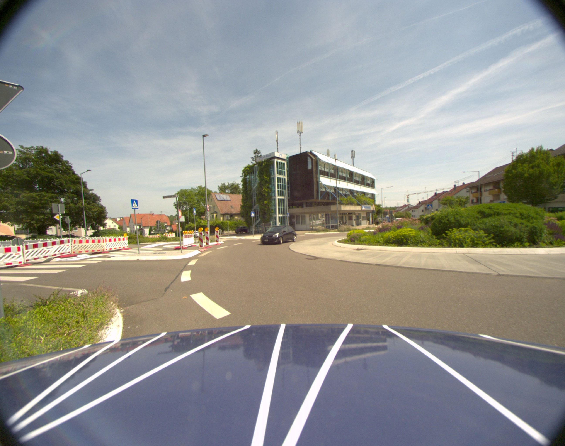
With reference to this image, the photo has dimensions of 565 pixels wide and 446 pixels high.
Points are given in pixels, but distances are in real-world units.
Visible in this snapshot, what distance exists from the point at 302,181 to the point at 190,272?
97.6 ft

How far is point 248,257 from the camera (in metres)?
10.4

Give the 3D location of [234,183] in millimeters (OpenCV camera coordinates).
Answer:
(-19177, -16443, 77859)

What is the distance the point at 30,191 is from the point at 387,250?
140 ft

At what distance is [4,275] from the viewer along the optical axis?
340 inches

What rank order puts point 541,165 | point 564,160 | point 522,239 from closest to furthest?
point 522,239 → point 541,165 → point 564,160

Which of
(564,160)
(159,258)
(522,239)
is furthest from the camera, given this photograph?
(564,160)

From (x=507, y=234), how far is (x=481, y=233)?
731 millimetres

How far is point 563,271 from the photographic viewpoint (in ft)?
16.7

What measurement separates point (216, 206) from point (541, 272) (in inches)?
2315

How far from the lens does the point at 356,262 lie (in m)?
7.37

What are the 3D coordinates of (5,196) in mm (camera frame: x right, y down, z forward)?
(-33228, -3415, 23744)

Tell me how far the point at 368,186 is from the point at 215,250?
46591mm

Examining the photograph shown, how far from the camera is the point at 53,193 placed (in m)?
27.5

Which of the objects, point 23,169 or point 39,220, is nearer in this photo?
point 39,220

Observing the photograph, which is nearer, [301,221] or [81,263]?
[81,263]

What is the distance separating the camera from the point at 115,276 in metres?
7.23

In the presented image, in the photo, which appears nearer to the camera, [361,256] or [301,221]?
[361,256]

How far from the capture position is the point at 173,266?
857cm

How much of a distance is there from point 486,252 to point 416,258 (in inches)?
90.8

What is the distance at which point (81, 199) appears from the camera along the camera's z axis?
29039 mm

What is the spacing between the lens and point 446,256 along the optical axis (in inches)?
296

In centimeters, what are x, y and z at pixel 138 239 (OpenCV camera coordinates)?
(-1420, 136, 1938)
